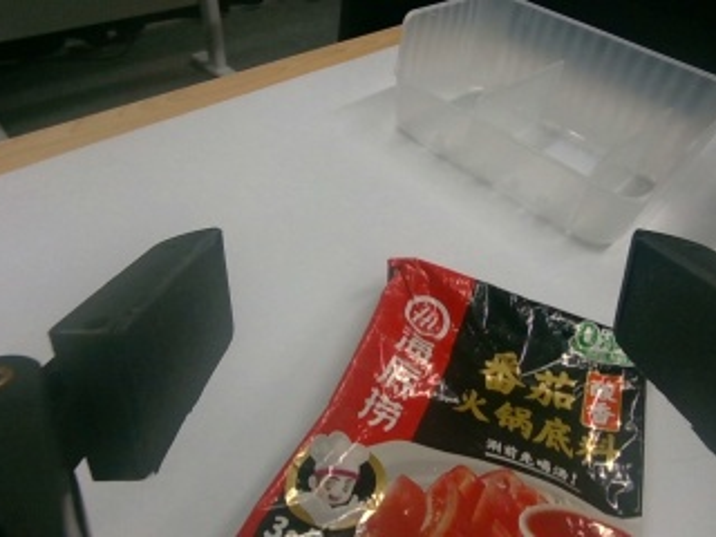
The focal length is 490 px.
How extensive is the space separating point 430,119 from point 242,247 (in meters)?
0.18

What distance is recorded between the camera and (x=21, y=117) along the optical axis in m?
1.61

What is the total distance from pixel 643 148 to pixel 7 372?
1.467ft

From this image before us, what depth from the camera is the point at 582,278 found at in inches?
12.55

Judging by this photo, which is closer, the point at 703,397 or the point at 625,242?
the point at 703,397

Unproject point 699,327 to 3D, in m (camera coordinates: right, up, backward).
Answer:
(0.057, -0.010, -0.076)

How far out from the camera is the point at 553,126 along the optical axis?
0.44 meters

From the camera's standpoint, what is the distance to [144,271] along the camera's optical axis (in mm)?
82

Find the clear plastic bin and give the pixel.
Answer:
(578, 124)

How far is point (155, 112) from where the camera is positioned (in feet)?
1.45

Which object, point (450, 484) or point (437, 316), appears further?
point (437, 316)

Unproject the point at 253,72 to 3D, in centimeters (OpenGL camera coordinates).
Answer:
(-10.7, 20.3, -51.2)

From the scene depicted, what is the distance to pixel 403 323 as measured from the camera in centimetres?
25.6

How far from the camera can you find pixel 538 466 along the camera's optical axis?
0.21 m

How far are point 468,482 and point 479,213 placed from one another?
21.4 centimetres

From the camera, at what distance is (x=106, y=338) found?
66mm

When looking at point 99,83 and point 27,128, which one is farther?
point 99,83

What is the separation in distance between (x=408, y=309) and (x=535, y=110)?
0.872ft

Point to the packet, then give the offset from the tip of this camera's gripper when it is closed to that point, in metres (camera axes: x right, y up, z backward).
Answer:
(479, 412), offset (0.046, -0.074, -0.124)
